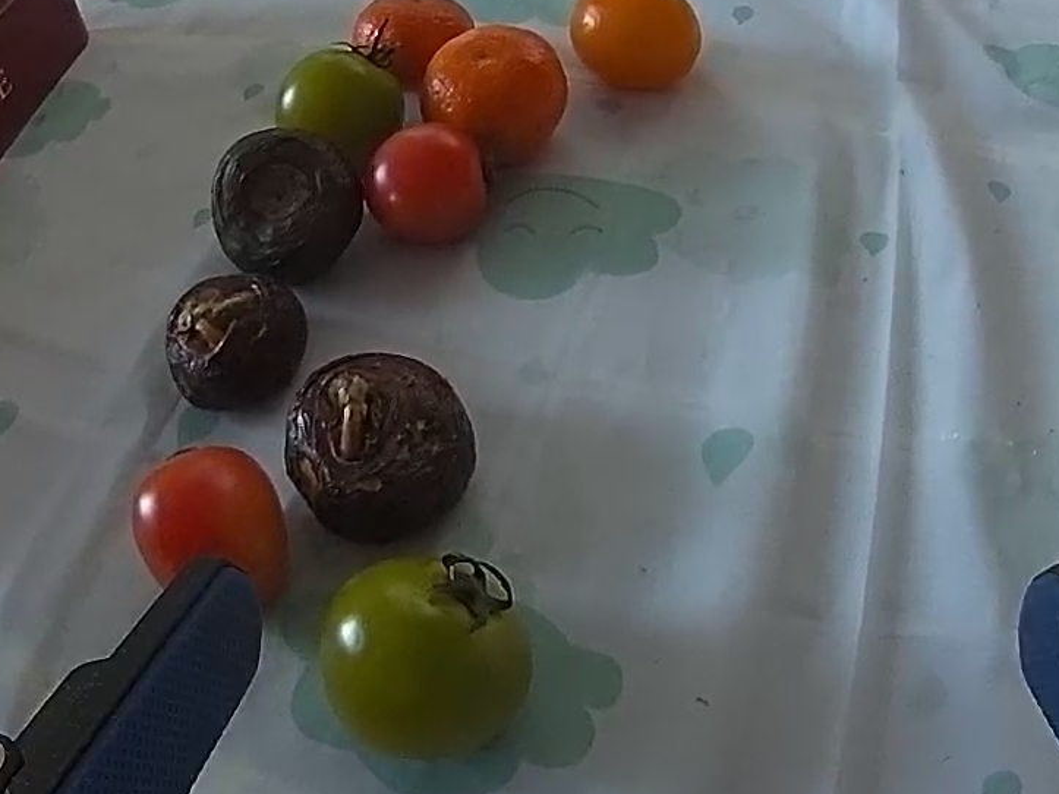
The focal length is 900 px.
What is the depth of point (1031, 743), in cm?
14.9
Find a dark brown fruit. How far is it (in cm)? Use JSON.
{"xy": [377, 444], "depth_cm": 17.0}
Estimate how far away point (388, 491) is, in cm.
16.9
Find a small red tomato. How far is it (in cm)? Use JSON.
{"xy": [425, 186], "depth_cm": 21.9}
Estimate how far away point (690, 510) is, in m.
0.186
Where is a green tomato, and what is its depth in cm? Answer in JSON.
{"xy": [425, 662], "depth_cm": 13.3}
